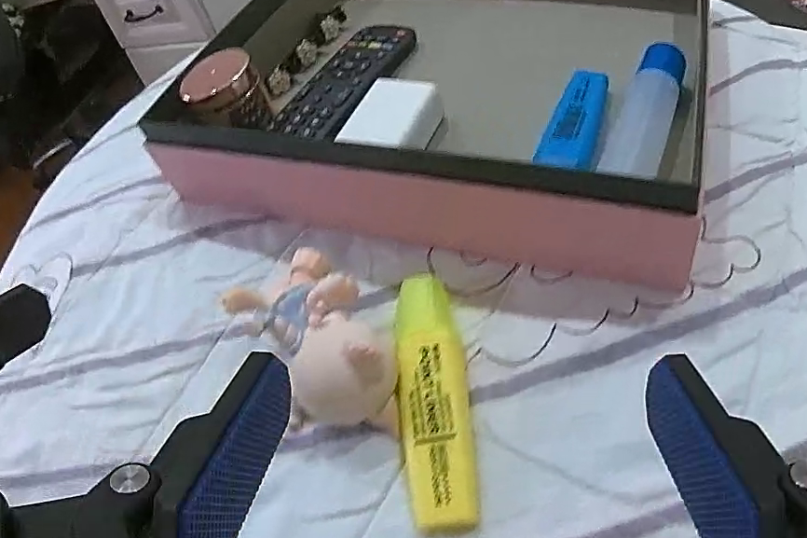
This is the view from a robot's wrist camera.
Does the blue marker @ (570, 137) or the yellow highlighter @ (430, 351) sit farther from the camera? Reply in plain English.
The blue marker.
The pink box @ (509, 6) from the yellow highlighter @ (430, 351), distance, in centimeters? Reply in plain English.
About 26.1 cm apart.
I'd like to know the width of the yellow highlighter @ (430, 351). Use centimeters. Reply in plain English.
Best guess: 2.5 cm.
